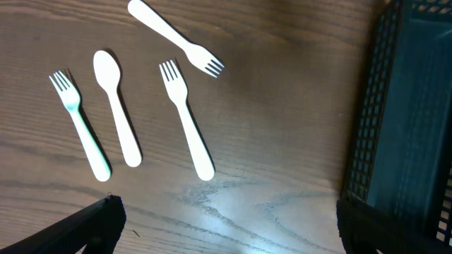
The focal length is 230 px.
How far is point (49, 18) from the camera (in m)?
0.32
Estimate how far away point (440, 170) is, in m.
0.27
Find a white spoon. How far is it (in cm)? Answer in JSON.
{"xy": [107, 71], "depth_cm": 31.1}
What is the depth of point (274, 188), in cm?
29.5
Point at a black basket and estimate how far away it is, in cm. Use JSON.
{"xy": [397, 176], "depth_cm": 27.7}
